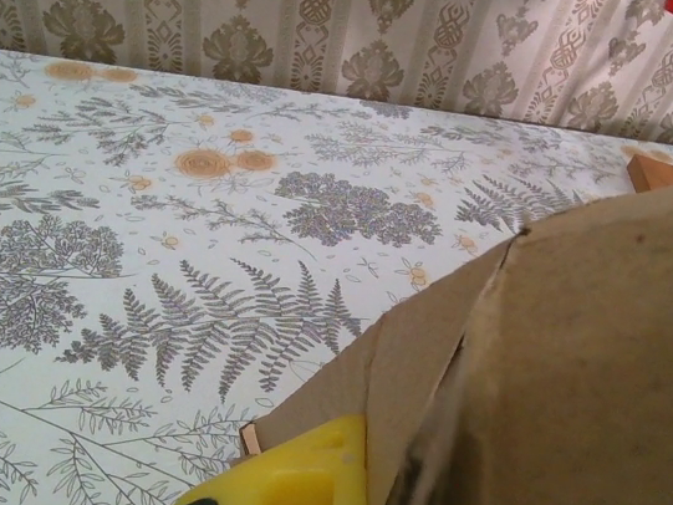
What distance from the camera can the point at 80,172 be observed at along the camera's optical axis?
35.0 cm

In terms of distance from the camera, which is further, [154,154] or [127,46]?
[127,46]

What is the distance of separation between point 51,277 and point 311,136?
0.251 m

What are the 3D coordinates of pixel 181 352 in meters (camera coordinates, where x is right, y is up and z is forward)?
(-0.081, -0.052, 0.255)

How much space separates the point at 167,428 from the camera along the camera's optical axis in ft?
0.735

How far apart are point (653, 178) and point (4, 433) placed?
0.562 m

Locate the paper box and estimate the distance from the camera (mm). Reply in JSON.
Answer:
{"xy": [608, 376], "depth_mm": 52}

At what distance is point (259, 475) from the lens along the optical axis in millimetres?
71

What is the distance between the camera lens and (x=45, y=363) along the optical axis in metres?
0.238

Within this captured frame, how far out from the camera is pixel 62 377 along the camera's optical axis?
23.4cm

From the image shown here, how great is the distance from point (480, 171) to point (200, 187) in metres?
0.259

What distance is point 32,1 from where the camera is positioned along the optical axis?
0.457 meters

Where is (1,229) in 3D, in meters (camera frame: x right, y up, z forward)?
(-0.199, 0.014, 0.298)

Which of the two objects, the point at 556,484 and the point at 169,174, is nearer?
the point at 556,484

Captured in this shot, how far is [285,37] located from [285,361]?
1.188 feet

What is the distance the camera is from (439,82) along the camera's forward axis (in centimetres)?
54.3

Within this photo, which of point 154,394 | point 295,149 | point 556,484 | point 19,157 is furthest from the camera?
point 295,149

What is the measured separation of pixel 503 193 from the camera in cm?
43.6
